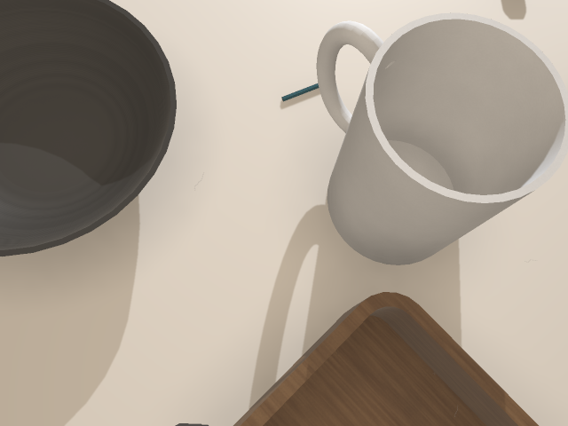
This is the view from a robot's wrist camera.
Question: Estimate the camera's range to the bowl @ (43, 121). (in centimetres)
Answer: 28.8 cm

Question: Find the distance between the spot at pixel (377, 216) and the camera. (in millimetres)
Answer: 215 mm

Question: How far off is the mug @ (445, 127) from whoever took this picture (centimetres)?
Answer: 26.1 cm

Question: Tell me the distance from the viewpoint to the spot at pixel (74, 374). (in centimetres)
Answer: 25.2 cm

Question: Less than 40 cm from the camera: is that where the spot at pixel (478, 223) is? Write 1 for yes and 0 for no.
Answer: 1

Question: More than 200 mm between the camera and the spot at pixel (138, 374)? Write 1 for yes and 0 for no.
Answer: 1

